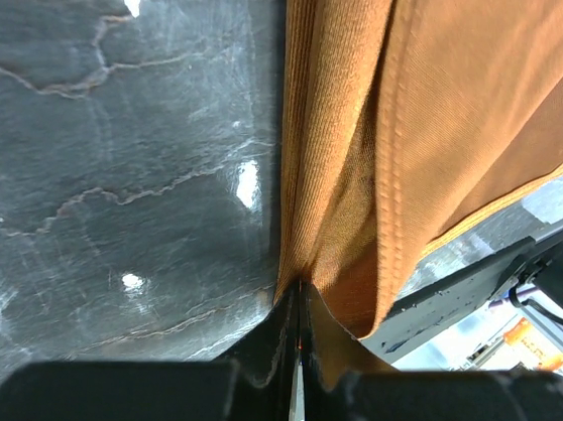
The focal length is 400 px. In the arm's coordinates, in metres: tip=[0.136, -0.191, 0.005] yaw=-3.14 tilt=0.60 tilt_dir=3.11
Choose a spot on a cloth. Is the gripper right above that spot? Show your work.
Cloth: at (432, 111)
Going straight down, the gripper lands at: (293, 287)
Error right in the picture ≈ 0.052 m
Error up in the picture ≈ 0.059 m
Picture right, in the arm's axes = (cos(yaw), sin(yaw)) = (cos(-3.14), sin(-3.14)) = (-1.000, -0.002)
Picture up, in the arm's axes = (-sin(yaw), cos(yaw)) = (0.002, -1.000)
Move = error right × picture right + error up × picture up = 0.052 × (-1.000, -0.002) + 0.059 × (0.002, -1.000) = (-0.052, -0.059) m
Target = tip + move = (0.136, -0.191) + (-0.052, -0.059) = (0.084, -0.250) m
Length of the move = √((-0.052)² + (-0.059)²) = 0.079 m
Lined up (within 0.02 m)? 0.079 ≥ 0.02, so no
